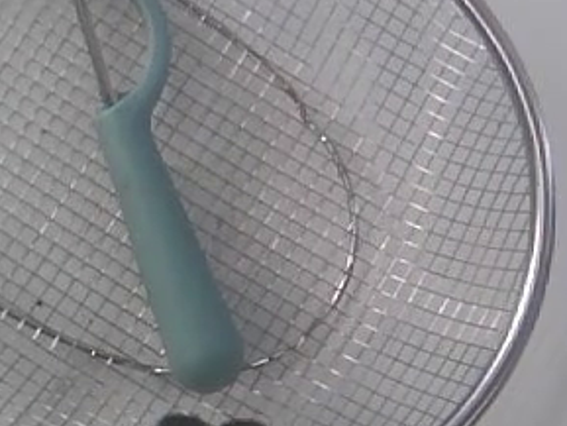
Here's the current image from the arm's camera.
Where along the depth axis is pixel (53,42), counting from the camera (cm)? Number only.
34.8
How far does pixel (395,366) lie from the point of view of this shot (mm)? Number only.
332
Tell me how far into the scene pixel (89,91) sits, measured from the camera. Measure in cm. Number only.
34.5
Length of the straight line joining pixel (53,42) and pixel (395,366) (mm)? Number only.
167
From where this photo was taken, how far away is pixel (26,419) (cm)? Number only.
32.1
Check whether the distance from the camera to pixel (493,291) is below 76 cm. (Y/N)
Y
